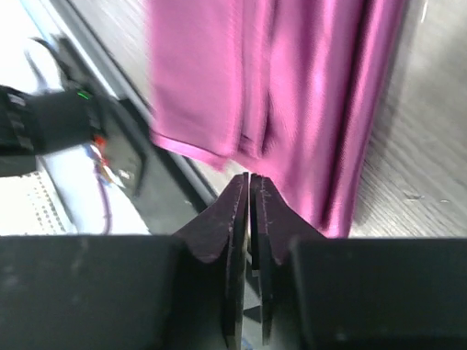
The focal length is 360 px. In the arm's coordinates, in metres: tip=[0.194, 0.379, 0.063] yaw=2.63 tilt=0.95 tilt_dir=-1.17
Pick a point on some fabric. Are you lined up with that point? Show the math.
Fabric: pixel (275, 14)
Going straight down, the gripper lands at: (306, 160)
Gap right in the image ≈ -0.019 m
Gap up in the image ≈ 0.066 m
Image right, in the arm's axes = (cos(yaw), sin(yaw)) = (cos(2.63), sin(2.63)) = (-0.872, 0.490)
Image up, in the arm's axes = (-sin(yaw), cos(yaw)) = (-0.490, -0.872)
Move = gap right × image right + gap up × image up = -0.019 × (-0.872, 0.490) + 0.066 × (-0.490, -0.872) = (-0.016, -0.067) m
Target = tip + move = (0.194, 0.379) + (-0.016, -0.067) = (0.178, 0.312) m
Length of the move = √((-0.016)² + (-0.067)²) = 0.069 m
Lined up (within 0.02 m)? 0.069 ≥ 0.02, so no
